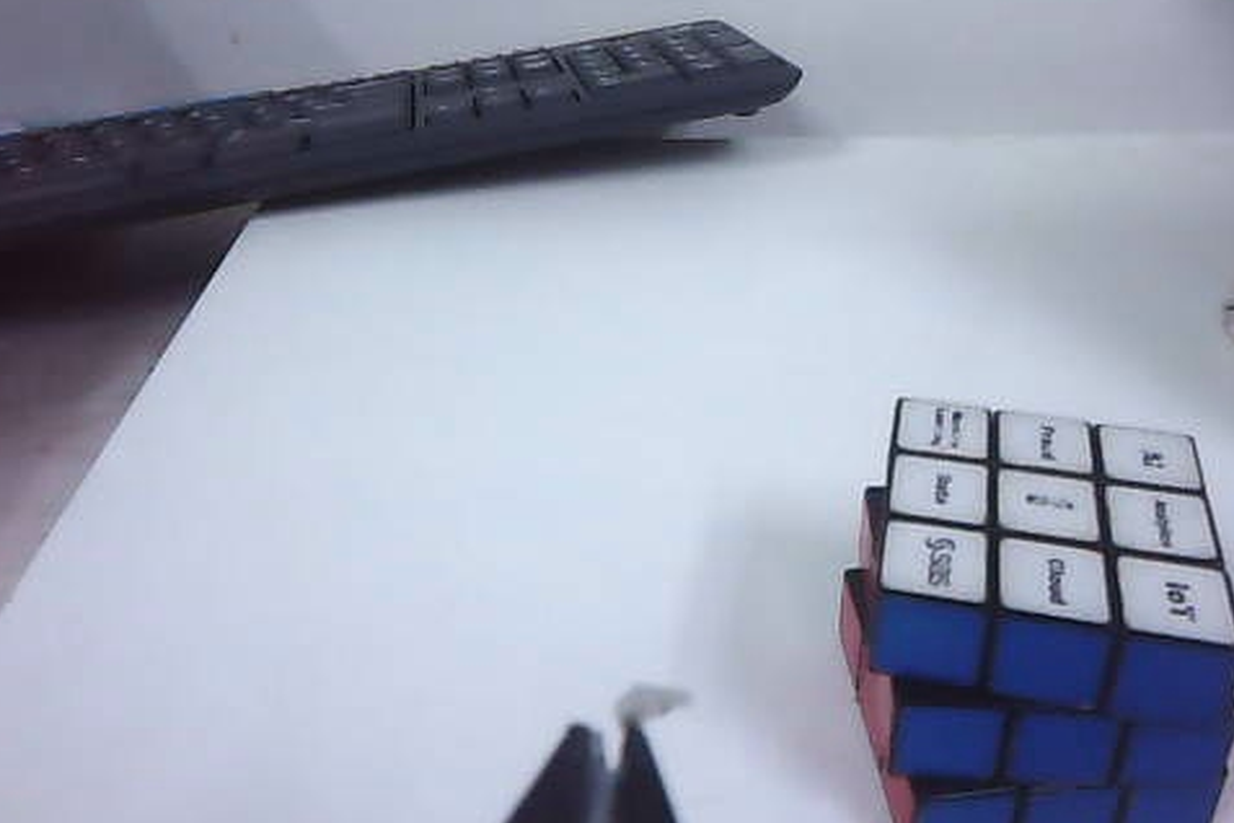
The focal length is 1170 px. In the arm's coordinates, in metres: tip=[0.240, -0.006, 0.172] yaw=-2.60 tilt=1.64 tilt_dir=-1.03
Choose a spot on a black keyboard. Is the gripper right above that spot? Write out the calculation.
Black keyboard: pixel (342, 125)
Going straight down, the gripper lands: below the image
Error right in the image ≈ -0.136 m
Error up in the image ≈ 0.360 m
Image right, in the arm's axes = (cos(yaw), sin(yaw)) = (cos(-2.60), sin(-2.60)) = (-0.857, -0.516)
Image up, in the arm's axes = (-sin(yaw), cos(yaw)) = (0.516, -0.857)
Move = error right * image right + error up * image up = -0.136 * (-0.857, -0.516) + 0.360 * (0.516, -0.857) = (0.302, -0.238) m
Goal = tip + move = (0.240, -0.006) + (0.302, -0.238) = (0.542, -0.244) m
Length of the move = sqrt(0.302^2 + (-0.238)^2) = 0.385 m
Lined up (within 0.02 m)? 0.385 >= 0.02, so no
